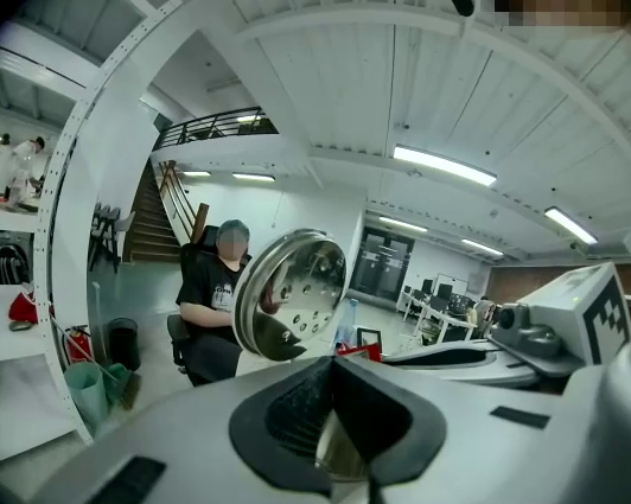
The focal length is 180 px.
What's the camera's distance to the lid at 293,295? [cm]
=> 13.4
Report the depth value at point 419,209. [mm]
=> 3822
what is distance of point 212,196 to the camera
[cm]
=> 483.0
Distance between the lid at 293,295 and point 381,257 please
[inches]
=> 194.9
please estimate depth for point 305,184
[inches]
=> 163.9
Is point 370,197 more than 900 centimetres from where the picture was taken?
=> no
